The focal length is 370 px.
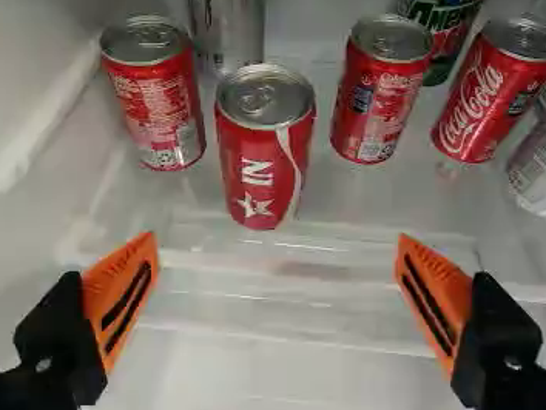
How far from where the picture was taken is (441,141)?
30.9cm

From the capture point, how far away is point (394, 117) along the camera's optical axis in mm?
261

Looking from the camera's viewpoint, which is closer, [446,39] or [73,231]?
[73,231]

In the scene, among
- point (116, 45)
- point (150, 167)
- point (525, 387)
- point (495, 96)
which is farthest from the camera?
point (150, 167)

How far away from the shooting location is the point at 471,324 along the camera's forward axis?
123mm

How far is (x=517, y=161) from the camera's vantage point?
274mm

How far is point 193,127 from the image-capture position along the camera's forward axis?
0.268m

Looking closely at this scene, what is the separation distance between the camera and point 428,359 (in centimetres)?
57.3

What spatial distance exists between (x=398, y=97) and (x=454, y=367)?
6.80 inches

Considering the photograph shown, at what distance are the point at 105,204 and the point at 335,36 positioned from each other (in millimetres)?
290

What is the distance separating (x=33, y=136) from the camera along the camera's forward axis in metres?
0.207

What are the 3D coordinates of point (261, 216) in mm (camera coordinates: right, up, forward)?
(-8, -8, 249)

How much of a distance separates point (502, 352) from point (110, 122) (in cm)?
28.6

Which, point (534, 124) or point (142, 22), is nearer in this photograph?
point (142, 22)

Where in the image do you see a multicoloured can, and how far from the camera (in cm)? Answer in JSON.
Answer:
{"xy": [446, 5], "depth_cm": 28.9}

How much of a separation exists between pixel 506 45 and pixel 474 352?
21.3cm

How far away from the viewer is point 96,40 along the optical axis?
0.256 meters

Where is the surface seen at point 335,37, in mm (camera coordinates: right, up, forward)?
(69, 184, 390)
